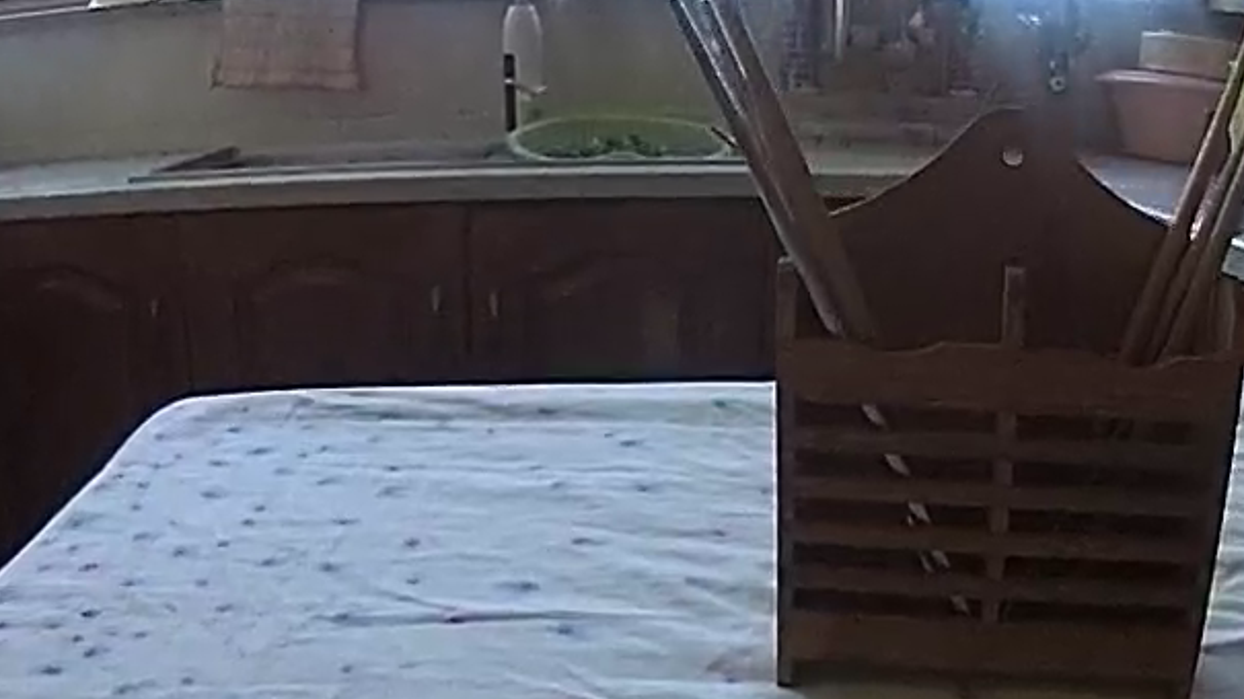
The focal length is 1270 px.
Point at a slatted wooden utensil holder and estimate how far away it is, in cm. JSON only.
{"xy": [1002, 498], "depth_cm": 38.1}
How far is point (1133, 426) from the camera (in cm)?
36.8
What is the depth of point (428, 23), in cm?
190.4
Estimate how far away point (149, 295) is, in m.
1.470
